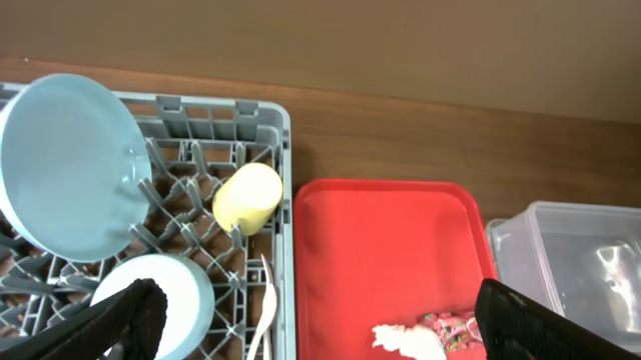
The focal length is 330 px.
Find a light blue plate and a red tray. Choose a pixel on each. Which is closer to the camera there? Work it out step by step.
Light blue plate: pixel (74, 159), depth ≈ 32.7 cm
Red tray: pixel (395, 264), depth ≈ 47.0 cm
Comparison: 32.7 < 47.0
Closer: light blue plate
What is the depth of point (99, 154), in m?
0.364
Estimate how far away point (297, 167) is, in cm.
50.9
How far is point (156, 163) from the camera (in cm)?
43.2
